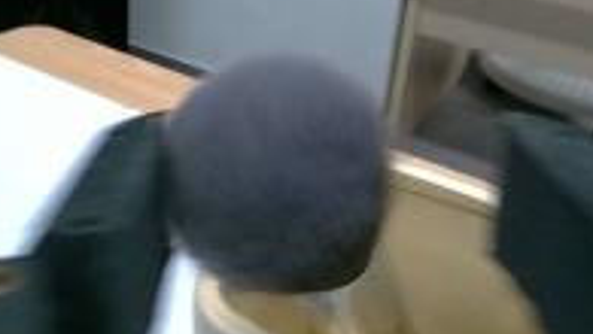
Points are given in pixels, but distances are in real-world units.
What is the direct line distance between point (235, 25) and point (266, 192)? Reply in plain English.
Best guess: 1.59 meters.

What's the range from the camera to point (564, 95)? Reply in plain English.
About 1.71 meters.

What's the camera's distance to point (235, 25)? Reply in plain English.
Approximately 1.63 meters.

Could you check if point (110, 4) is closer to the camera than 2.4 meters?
Yes.

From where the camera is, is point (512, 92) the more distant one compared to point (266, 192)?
Yes.

